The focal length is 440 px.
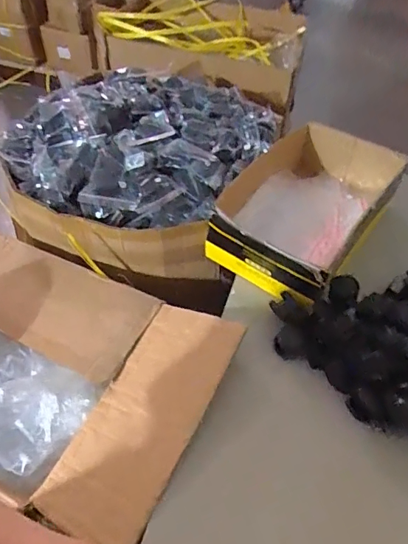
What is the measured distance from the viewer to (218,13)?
1.343 m

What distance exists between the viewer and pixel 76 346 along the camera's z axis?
0.685 meters

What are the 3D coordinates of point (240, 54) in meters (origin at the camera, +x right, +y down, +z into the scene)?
(0.100, -0.602, 1.220)

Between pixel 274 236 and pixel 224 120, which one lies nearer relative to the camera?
pixel 274 236

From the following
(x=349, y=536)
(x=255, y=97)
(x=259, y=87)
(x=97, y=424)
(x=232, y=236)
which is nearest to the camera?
(x=349, y=536)

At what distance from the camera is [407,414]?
0.532 metres

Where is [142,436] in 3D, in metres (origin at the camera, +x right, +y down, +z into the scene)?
(-0.077, 0.208, 0.562)

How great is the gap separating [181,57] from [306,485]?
982mm

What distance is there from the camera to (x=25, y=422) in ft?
2.202

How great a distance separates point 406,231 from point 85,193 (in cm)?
58.3

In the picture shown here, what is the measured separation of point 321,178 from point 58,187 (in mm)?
500

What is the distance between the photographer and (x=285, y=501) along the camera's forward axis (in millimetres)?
543

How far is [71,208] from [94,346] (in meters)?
0.250

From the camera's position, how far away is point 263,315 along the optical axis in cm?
68.0

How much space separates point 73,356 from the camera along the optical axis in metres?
0.675

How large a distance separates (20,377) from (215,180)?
0.447 m

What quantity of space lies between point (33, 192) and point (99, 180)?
0.394 feet

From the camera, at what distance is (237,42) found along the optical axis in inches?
47.68

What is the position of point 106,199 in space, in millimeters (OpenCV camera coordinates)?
(-166, -124, 754)

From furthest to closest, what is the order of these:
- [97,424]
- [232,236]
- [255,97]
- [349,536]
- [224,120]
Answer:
[255,97] → [224,120] → [232,236] → [97,424] → [349,536]

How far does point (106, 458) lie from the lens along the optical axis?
0.565m

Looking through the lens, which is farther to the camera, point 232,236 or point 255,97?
point 255,97

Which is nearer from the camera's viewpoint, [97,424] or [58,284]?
[97,424]
